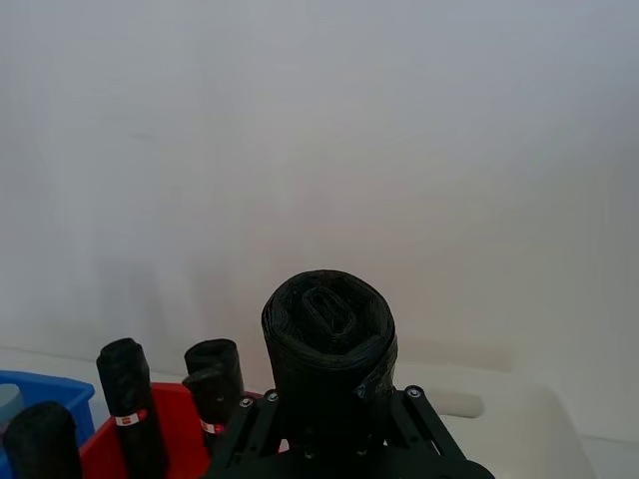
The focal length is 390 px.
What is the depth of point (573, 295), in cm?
40.4
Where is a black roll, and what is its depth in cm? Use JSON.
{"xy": [326, 323], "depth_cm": 11.4}
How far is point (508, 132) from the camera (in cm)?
37.3
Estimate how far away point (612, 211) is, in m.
0.371
